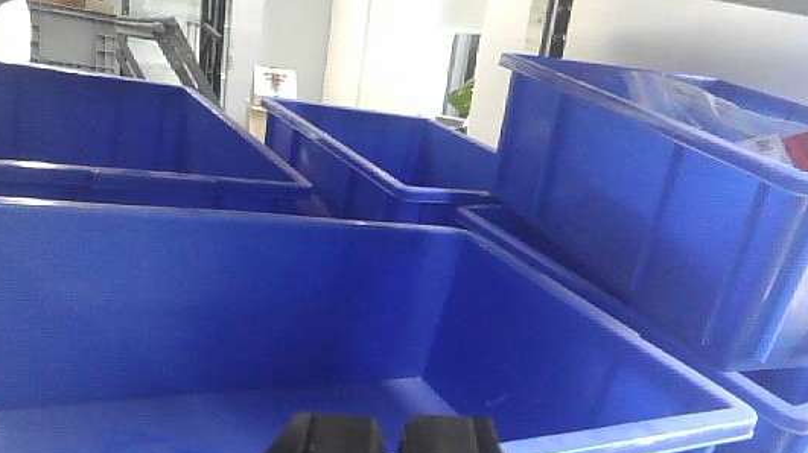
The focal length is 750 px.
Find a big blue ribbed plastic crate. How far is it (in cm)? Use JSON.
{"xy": [744, 251], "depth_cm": 60.6}
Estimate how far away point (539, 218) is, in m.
0.86
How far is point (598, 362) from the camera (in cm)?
61.0
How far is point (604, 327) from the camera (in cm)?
60.8
